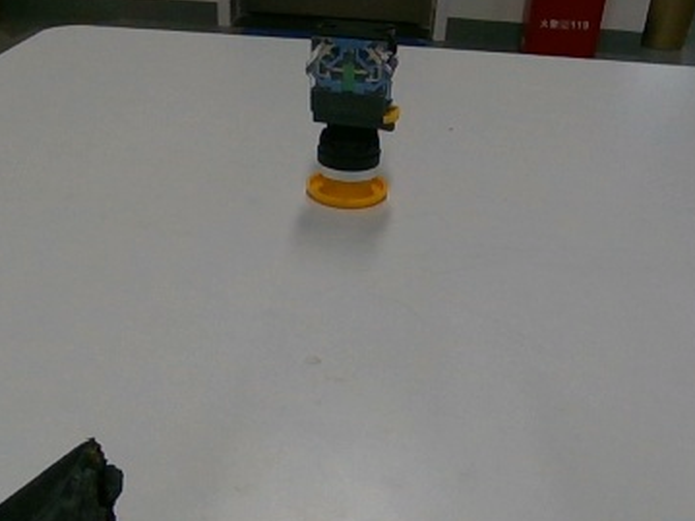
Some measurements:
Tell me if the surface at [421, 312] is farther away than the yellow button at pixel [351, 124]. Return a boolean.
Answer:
False
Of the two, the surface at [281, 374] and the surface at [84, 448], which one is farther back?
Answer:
The surface at [281, 374].
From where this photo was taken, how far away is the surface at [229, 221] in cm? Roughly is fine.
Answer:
36 cm.
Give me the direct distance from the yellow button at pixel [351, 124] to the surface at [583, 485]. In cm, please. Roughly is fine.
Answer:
20 cm.
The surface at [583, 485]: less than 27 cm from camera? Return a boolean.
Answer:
True
